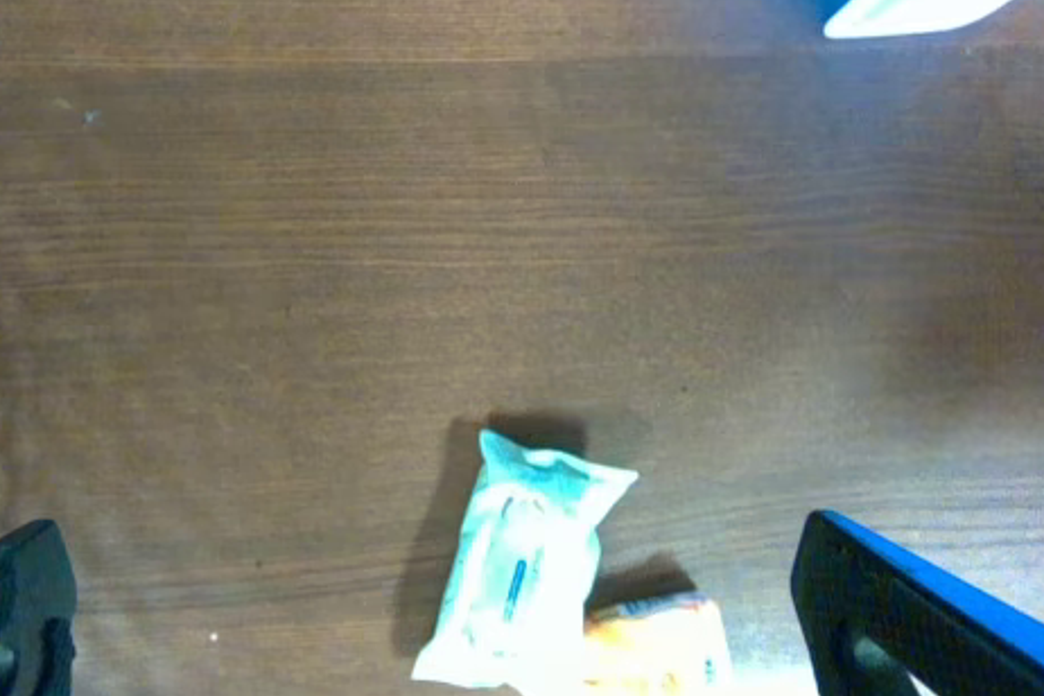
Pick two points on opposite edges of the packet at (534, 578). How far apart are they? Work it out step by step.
Physical size ≈ 6.5 cm
Edge pixels: (457, 556), (587, 593)
Size in pixels = √((587 - 457)² + (593 - 556)²) = 135 px
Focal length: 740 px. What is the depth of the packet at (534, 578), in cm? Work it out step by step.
Depth = focal length × physical size / size in pixels = 740 × 6.5 / 135 = 35.6 cm
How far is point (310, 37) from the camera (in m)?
0.37
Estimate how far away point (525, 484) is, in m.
0.35
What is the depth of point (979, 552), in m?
0.40
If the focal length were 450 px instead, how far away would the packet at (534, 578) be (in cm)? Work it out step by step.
Depth = focal length × physical size / size in pixels = 450 × 6.5 / 135 = 21.7 cm
